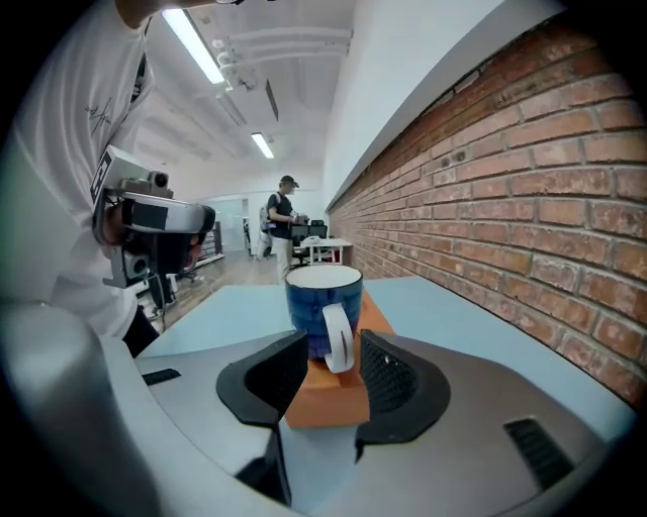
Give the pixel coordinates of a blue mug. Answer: [321, 298]
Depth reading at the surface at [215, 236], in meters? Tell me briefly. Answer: Roughly 3.9 meters.
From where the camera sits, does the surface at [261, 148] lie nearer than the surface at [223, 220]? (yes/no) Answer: Yes
